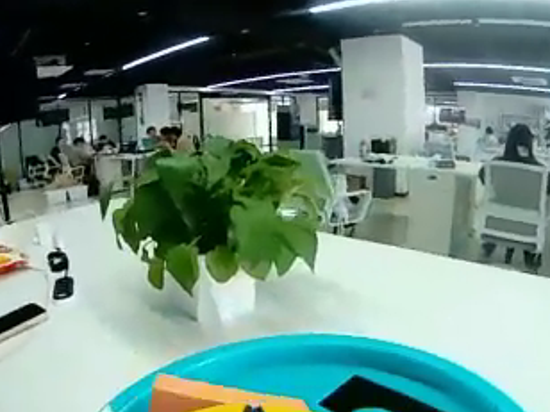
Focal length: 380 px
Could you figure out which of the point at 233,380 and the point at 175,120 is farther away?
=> The point at 175,120 sits farther back.
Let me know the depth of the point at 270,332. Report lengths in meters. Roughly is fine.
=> Roughly 0.6 metres.
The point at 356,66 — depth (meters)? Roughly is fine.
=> The depth is 5.4 metres.
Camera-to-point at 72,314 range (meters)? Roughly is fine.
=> Somewhere near 0.6 metres.
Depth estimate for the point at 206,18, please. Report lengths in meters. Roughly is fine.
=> The camera is 4.3 metres from the point at 206,18.
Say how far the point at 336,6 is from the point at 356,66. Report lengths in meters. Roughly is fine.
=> That's roughly 1.7 metres.
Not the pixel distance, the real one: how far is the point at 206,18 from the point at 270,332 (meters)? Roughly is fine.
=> Best guess: 4.6 metres.
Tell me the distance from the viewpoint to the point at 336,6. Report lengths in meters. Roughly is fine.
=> About 3.8 metres from the camera.
